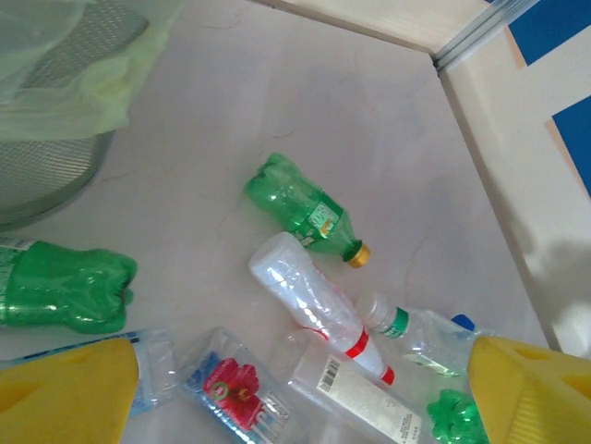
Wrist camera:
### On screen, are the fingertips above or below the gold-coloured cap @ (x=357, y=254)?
below

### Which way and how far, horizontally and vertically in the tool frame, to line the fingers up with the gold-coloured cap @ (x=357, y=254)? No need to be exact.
right by 7 centimetres and down by 14 centimetres

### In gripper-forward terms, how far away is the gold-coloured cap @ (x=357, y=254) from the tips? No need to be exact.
29 centimetres

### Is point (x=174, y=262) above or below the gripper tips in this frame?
above

